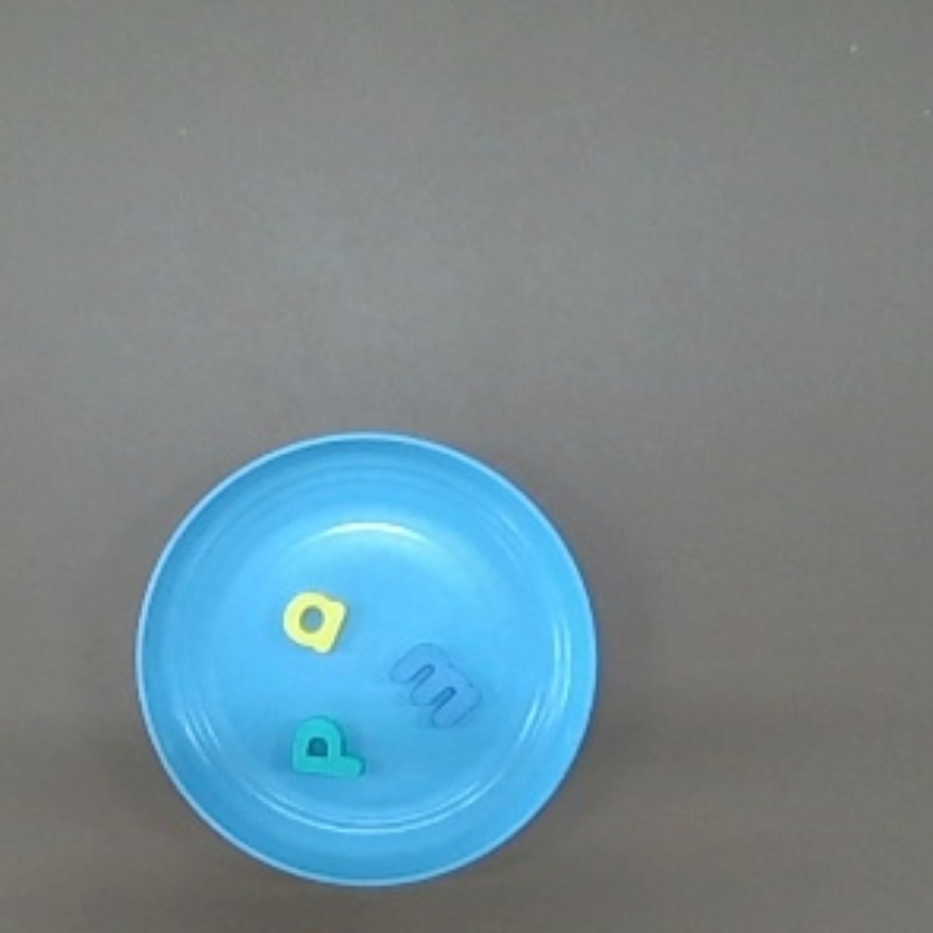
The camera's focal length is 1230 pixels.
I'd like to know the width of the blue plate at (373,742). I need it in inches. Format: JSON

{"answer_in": 7.8}

